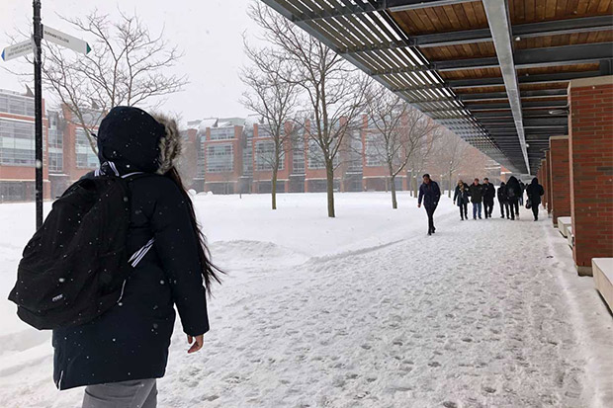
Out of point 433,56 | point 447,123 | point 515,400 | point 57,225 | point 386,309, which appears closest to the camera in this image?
point 57,225

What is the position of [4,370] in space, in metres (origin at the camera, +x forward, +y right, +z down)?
(4.22, -2.86, 1.58)

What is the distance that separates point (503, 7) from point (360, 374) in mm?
3502

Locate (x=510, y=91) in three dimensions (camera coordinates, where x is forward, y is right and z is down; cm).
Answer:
(712, 326, -180)

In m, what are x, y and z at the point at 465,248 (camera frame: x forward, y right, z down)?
(11.00, 3.92, 1.10)

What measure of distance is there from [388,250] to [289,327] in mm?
6475

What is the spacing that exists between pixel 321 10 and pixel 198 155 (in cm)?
7651

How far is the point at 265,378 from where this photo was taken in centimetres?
383

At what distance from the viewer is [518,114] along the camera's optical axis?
29.4 ft

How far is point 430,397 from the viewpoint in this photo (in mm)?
3391

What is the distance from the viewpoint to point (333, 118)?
805 inches

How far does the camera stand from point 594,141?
723 cm

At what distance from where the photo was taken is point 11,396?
3.68 m

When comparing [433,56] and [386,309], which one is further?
[433,56]

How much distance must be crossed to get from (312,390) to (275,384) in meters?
0.34

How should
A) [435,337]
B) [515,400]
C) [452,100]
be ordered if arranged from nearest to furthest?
[515,400]
[435,337]
[452,100]

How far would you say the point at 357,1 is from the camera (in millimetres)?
4539

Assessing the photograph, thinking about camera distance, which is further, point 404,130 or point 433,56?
point 404,130

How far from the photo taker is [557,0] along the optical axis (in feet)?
16.1

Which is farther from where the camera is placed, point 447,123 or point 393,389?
point 447,123

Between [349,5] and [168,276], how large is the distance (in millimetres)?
3683

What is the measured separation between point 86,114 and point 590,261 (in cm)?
1826

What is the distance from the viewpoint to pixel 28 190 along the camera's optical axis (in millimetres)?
43719
